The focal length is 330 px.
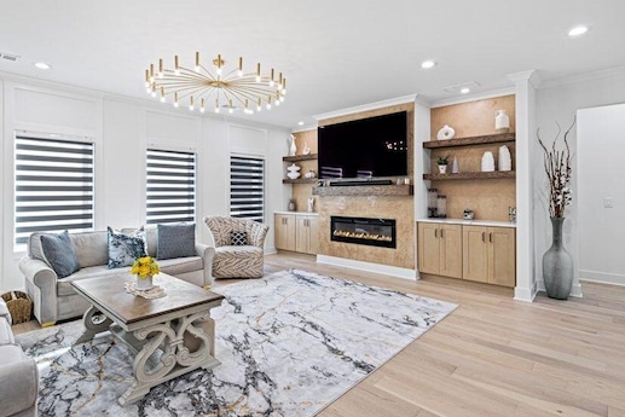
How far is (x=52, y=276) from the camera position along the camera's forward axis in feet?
10.6

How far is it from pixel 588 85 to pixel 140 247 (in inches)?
237

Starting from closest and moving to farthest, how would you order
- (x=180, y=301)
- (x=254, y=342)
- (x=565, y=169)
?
1. (x=180, y=301)
2. (x=254, y=342)
3. (x=565, y=169)

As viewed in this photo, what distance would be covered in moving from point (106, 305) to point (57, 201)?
114 inches

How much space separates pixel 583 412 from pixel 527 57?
11.2ft

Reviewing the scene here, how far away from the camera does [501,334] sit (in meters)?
3.35

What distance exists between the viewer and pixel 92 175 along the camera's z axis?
4.65 metres

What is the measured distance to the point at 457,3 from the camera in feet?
8.80

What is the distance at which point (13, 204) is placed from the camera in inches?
157

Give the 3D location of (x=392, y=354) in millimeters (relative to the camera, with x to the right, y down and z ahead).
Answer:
(650, 1215, 2853)

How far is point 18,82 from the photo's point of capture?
3.97 m

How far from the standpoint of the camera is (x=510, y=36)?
10.8ft

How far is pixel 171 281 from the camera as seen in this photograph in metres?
3.05

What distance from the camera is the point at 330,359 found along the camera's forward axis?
2742 millimetres

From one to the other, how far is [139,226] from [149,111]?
1.86 metres

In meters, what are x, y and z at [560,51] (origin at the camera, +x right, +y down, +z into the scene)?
(2.57, -1.65, 3.67)

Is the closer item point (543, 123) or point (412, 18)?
point (412, 18)

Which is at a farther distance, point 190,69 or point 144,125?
point 144,125

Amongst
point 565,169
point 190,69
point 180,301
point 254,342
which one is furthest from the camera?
point 565,169

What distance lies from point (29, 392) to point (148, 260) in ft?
4.47

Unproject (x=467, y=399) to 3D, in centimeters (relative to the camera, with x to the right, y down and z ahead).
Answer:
(100, 125, 228)

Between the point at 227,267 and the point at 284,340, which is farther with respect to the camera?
the point at 227,267

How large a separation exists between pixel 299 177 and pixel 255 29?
189 inches
